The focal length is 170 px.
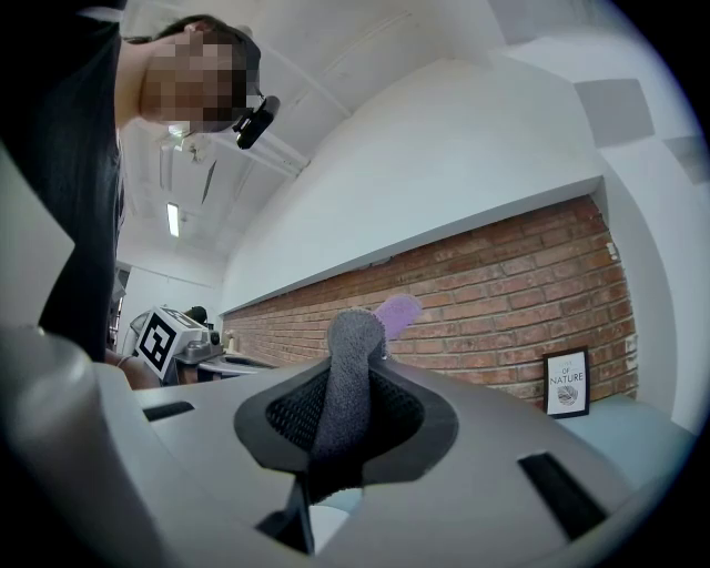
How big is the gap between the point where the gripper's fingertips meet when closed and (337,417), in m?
0.039

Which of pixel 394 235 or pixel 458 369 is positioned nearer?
pixel 458 369

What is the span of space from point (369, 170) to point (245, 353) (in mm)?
2533

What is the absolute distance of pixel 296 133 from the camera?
152.9 cm

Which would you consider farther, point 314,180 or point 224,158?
point 224,158

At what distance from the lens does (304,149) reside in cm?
172.2

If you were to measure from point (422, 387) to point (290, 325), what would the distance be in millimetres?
1391

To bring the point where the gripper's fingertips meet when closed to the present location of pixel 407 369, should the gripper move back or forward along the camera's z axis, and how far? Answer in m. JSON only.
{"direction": "back", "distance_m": 0.023}

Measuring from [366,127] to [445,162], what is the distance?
35.73 inches

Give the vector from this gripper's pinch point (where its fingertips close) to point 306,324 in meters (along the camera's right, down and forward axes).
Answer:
(-0.301, 0.284, 1.047)

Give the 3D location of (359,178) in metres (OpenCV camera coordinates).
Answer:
(0.062, -0.602, 0.926)

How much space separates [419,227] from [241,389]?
0.663 metres

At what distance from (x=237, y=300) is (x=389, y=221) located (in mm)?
2493

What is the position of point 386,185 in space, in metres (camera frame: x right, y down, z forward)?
(0.183, -0.456, 0.761)

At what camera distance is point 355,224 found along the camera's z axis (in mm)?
845

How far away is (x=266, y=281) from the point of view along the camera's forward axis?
4.989ft

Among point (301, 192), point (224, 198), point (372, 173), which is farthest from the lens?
point (224, 198)

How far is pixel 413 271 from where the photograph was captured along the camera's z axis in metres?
0.716

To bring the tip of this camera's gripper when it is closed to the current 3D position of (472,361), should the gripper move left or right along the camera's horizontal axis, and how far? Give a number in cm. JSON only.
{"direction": "right", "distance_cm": 43.2}

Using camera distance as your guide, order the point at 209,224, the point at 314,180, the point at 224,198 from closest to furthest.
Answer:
the point at 314,180
the point at 224,198
the point at 209,224

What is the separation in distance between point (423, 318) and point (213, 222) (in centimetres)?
404.3

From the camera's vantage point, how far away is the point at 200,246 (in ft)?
11.826

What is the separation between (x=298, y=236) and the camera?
1.268 meters

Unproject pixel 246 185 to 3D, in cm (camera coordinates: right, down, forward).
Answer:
(-157.8, -140.8, 214.5)

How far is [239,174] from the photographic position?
6.404 ft

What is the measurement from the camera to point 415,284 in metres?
0.694
